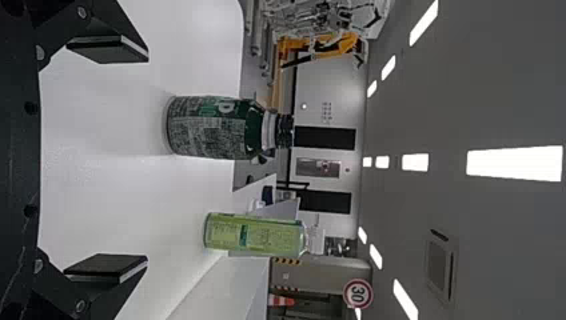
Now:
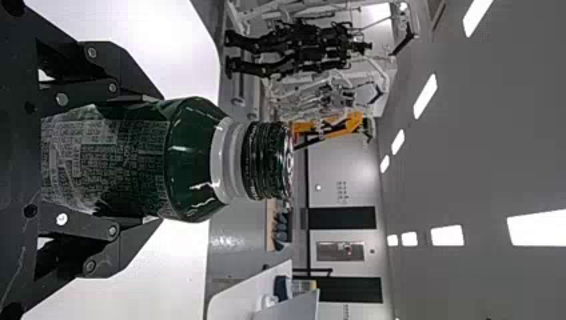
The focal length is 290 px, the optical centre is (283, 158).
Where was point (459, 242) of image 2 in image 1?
[424, 168]
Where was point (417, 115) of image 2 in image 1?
[412, 42]
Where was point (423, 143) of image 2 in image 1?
[412, 72]
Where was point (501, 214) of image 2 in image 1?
[463, 147]
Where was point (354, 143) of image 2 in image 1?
[345, 64]
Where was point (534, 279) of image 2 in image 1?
[475, 202]
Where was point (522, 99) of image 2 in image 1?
[512, 40]
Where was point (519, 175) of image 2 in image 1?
[489, 114]
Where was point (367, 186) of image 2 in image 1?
[352, 109]
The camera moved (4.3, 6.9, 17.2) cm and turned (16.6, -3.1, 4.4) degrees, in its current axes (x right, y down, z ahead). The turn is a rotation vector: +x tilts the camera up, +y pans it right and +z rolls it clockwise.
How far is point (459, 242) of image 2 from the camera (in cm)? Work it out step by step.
Match in image 1: (424, 168)
Lens distortion: small
With the camera's turn undone = (424, 168) rotated by (-16.6, 3.1, -4.4) degrees = (455, 244)
Parallax in x = 455 - 459 = -4 px, too small to triangulate
Depth ~ 413.8 cm
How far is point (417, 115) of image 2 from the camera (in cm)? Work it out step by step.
Match in image 1: (412, 42)
Lens distortion: small
With the camera's turn undone = (412, 42) rotated by (-16.6, 3.1, -4.4) degrees = (415, 121)
Parallax in y = 121 - 115 = 6 px, too small to triangulate
Depth ~ 586.5 cm
